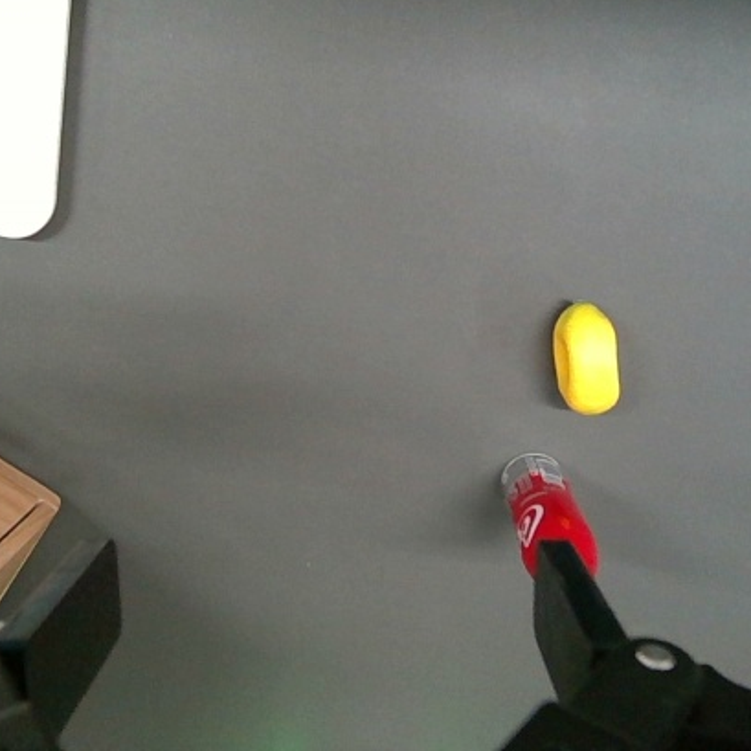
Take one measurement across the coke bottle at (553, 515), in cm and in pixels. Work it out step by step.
Actual span ≈ 5.1 cm
Opposite edges: (514, 527), (581, 508)
Apparent span = √((581 − 514)² + (527 − 508)²) = 70 px
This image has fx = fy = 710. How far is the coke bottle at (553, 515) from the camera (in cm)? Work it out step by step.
Depth = focal length × actual span ÷ apparent span = 710 × 5.1 ÷ 70 = 51.7 cm
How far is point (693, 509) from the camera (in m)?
0.600
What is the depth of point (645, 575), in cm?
61.5
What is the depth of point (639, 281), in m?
0.558
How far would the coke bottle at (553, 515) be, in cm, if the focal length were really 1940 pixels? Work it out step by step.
Depth = focal length × actual span ÷ apparent span = 1940 × 5.1 ÷ 70 = 141.3 cm
